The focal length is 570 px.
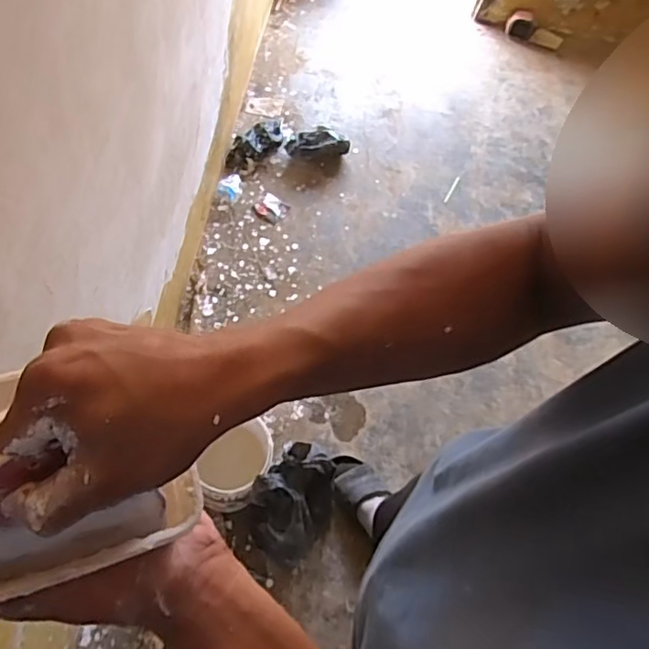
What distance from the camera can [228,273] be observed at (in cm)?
154.7

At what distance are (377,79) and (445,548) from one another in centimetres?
187.4

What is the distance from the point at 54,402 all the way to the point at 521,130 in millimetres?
2027

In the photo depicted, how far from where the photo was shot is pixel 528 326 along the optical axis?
1.262 feet

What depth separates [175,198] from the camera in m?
1.128

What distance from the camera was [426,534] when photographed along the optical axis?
1.489ft

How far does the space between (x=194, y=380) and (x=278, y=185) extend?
1507mm

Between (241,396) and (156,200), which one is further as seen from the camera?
(156,200)

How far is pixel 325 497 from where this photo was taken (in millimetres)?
1278

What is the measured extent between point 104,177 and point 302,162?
1077 millimetres

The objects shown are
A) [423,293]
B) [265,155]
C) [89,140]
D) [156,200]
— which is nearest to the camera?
[423,293]

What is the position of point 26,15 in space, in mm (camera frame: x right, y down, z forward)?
(-254, -263, 422)

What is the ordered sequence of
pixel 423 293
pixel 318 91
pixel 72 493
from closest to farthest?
pixel 72 493, pixel 423 293, pixel 318 91

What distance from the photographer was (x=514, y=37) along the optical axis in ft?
7.173

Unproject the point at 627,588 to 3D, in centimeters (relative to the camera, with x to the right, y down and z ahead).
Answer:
(11.7, 10.2, 26.5)

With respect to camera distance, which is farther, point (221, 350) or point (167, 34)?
point (167, 34)

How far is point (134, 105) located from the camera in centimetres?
74.0

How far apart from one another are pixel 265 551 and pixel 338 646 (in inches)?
8.49

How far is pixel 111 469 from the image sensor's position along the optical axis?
249 millimetres

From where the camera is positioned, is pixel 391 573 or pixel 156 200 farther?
pixel 156 200

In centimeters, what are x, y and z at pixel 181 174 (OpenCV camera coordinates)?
(-30.5, -31.9, 113.2)

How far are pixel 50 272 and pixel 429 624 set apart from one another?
494 mm

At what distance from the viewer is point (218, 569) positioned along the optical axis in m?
0.360
